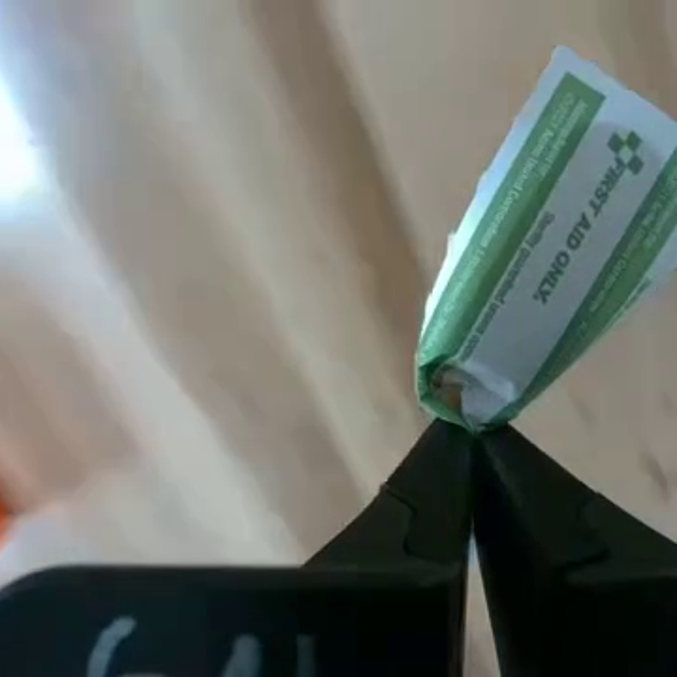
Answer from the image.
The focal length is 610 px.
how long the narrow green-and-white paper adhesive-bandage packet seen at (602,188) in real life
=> 5.2 centimetres
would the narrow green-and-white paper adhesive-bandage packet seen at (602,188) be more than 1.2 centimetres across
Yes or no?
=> Yes
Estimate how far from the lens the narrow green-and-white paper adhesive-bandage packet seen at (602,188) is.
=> 8.0 centimetres
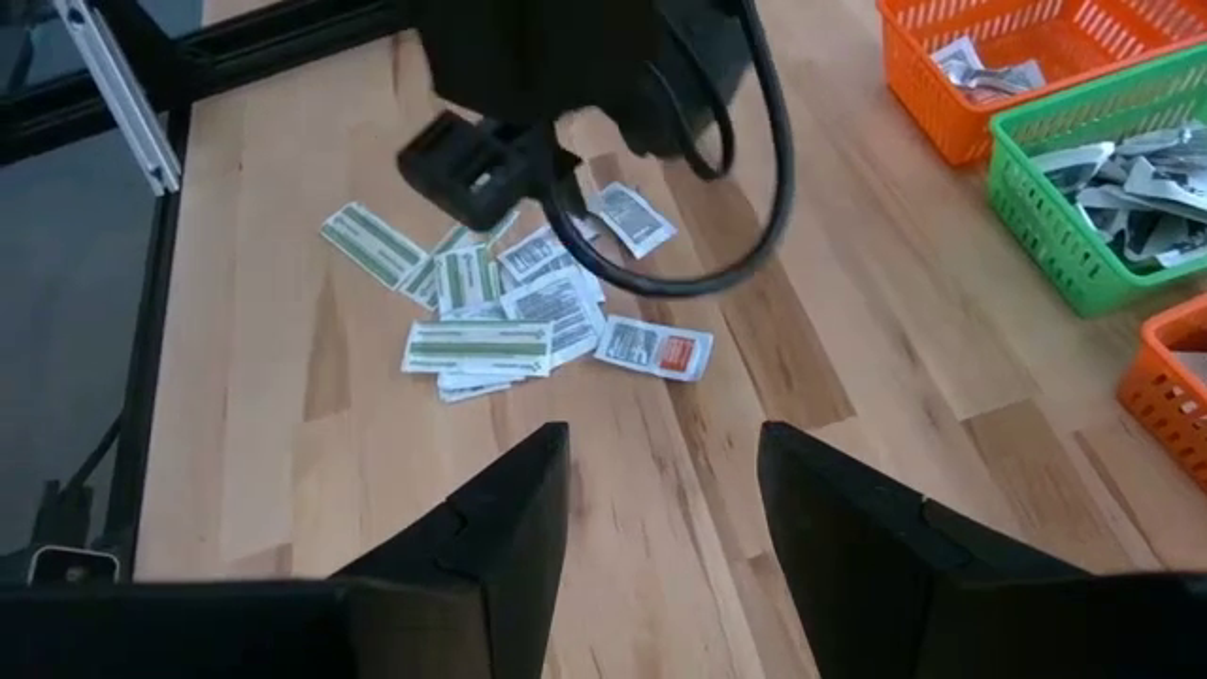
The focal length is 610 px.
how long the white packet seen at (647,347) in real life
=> 6.1 centimetres
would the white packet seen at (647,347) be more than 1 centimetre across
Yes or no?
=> Yes
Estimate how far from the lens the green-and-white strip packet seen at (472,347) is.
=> 36.2 centimetres
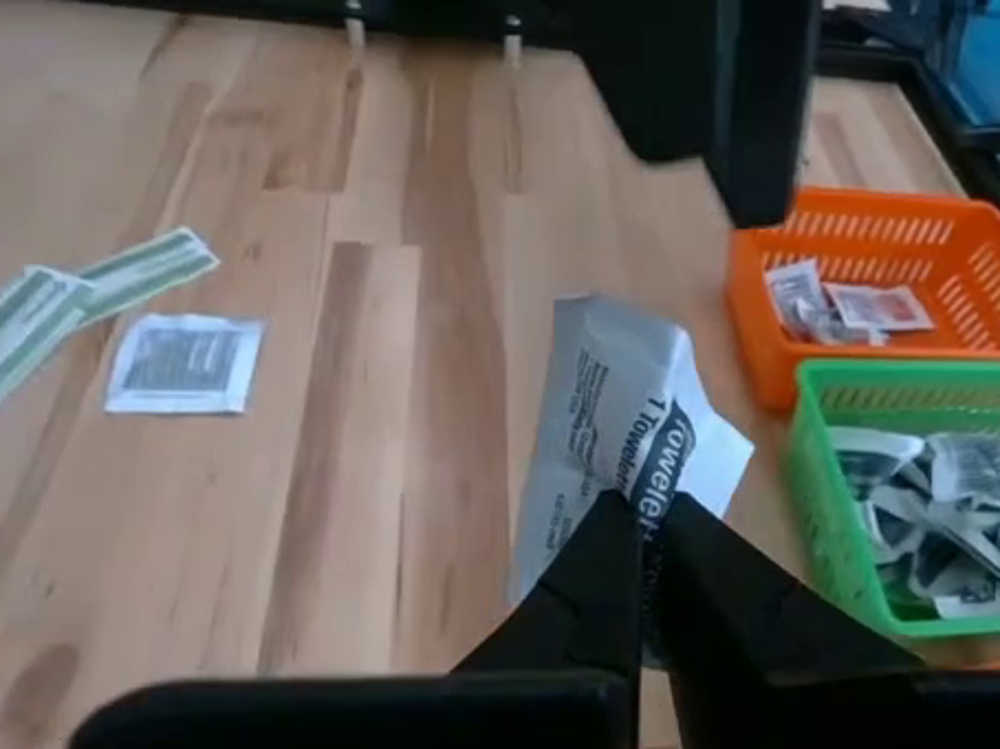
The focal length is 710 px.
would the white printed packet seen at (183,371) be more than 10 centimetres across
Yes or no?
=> No
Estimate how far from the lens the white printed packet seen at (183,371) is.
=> 30.3 centimetres
